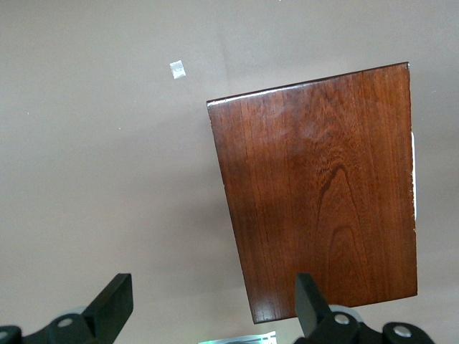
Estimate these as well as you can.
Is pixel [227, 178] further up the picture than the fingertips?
Yes.

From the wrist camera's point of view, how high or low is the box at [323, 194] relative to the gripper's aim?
17 mm up.

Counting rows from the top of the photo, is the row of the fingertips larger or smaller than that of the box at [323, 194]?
Larger.

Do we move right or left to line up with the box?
Right.

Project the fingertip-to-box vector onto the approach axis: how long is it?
215 mm.

